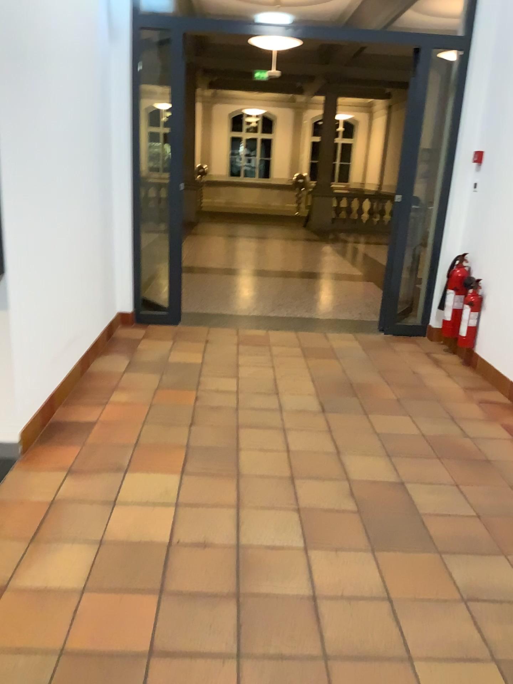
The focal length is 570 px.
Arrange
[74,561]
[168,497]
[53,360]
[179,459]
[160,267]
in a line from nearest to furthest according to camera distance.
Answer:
[74,561]
[168,497]
[179,459]
[53,360]
[160,267]

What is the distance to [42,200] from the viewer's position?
276 centimetres

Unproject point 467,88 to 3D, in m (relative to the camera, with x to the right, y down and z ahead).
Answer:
(1.63, -1.90, 4.39)

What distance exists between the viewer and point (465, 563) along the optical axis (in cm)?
208

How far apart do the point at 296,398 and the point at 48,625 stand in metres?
2.05

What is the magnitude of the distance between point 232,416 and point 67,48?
2205mm

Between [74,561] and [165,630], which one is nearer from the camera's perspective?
[165,630]

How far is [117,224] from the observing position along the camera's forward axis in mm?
4496

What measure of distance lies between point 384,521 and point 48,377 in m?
1.85

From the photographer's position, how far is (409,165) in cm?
462

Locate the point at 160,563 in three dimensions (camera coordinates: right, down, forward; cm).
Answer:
(-33, 80, 198)

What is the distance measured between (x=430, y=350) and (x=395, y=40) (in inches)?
94.1

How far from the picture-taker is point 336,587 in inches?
75.9

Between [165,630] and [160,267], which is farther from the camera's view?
[160,267]

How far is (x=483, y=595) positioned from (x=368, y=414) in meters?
1.47

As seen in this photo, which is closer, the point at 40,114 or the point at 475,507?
the point at 475,507

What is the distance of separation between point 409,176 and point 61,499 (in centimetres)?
364

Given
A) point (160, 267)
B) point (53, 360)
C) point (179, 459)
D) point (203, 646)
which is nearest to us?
point (203, 646)

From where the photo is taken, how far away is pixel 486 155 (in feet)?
13.8

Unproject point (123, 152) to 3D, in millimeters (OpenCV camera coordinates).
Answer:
(-1039, -1427, 4461)

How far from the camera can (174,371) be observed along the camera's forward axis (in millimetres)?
3824

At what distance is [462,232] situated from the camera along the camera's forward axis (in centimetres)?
450

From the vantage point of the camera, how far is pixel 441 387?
12.5 feet
